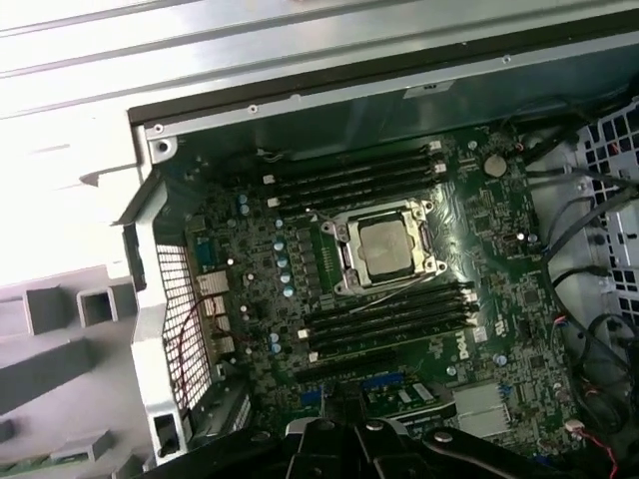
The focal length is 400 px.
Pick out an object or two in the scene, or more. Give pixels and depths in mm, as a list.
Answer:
- case [300,109]: 206 mm
- motherboard [499,290]: 356 mm

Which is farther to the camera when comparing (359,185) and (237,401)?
(359,185)

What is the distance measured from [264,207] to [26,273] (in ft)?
0.77

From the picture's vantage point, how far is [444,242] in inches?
14.00

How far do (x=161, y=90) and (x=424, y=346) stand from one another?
0.34m

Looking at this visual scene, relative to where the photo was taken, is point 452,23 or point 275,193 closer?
point 275,193

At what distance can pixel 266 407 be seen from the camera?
13.68 inches

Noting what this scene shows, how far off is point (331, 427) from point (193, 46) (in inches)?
14.96

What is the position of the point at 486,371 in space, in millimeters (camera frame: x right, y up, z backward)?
(152, -115, -353)

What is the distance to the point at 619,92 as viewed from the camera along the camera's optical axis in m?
0.34

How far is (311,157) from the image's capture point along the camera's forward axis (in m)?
0.35

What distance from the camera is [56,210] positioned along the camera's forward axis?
1.212 ft

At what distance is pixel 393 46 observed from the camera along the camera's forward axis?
14.87 inches

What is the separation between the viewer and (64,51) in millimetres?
373

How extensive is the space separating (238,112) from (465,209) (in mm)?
235

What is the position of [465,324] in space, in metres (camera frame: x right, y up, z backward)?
(0.126, -0.069, -0.337)

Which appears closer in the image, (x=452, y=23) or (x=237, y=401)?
(x=237, y=401)

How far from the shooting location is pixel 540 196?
374 millimetres
